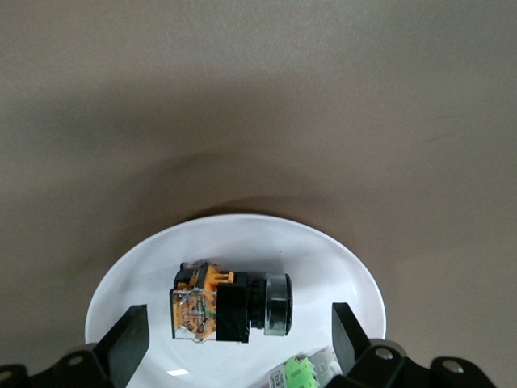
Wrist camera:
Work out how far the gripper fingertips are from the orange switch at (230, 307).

The fingertips are 0.7 cm from the orange switch at (230, 307).

